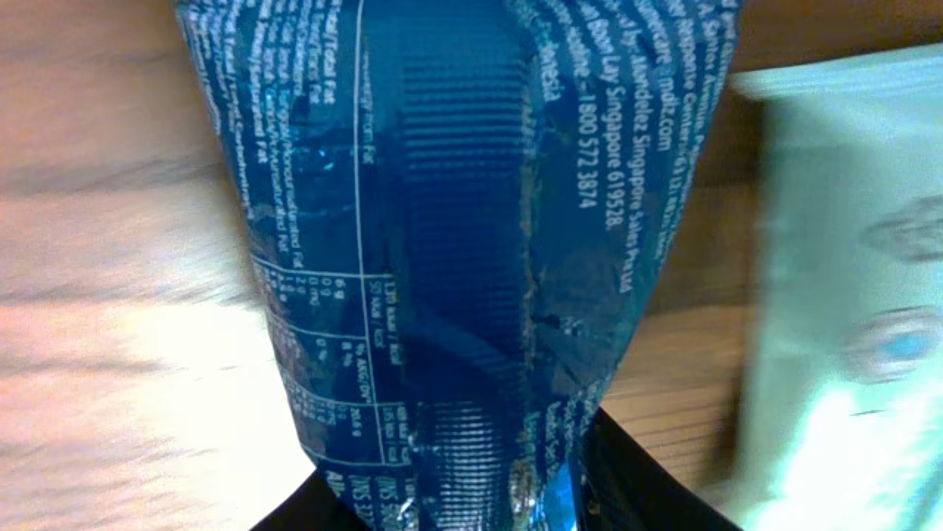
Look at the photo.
**Question:** the depth at the blue wrapper? (Unit: inches)
**Answer:** 1.9

**Question:** The pale green tissue pack on the left side of the tool? (Y/N)
**Answer:** N

**Question:** what in-plane offset gets the end effector aligned with the blue wrapper in the wrist cam view
(Unit: inches) Use signs: + is right and down.
**Answer:** (+0.0, -2.5)

**Question:** Along the approach direction, how far is the pale green tissue pack past the fingertips? (Unit: inches)
**Answer:** 0.8

